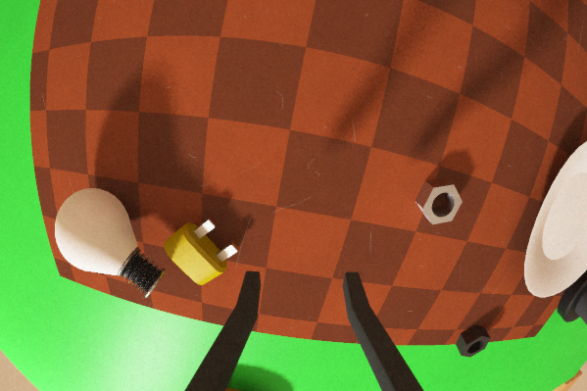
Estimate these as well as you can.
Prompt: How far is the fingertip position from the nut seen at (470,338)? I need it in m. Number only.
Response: 0.210

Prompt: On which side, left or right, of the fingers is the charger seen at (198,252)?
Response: left

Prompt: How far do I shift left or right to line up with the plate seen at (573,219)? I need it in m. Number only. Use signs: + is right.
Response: 0.268

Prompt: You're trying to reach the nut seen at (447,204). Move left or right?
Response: right

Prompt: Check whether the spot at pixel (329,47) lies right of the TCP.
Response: Yep

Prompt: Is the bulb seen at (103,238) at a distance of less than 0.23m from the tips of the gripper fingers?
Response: Yep

